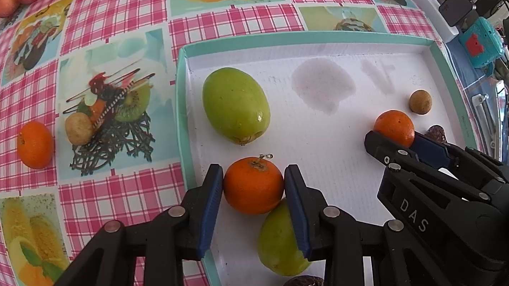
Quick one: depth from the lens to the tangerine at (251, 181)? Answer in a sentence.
The tangerine at (251, 181) is at a depth of 10.9cm.
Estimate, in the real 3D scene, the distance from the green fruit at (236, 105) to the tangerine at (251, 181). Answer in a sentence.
The vector from the green fruit at (236, 105) to the tangerine at (251, 181) has a length of 4.2cm.
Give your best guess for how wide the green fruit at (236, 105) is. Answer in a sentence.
To grasp the green fruit at (236, 105), the gripper must open about 3.6cm.
